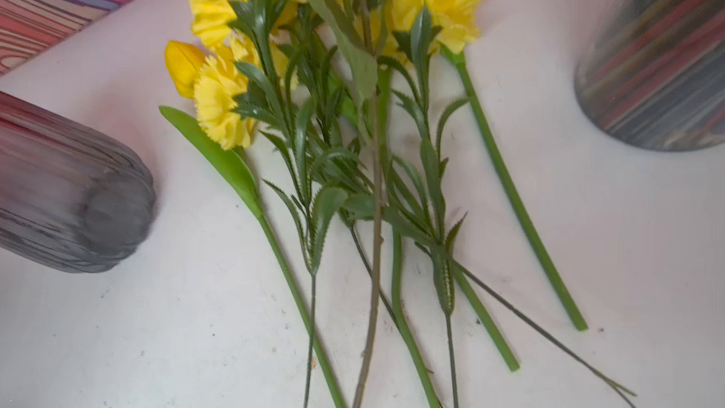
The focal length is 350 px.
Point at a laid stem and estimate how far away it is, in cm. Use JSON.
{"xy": [456, 59], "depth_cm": 22.9}
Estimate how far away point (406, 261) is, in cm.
21.6
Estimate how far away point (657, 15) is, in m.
0.14
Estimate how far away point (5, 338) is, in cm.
31.8
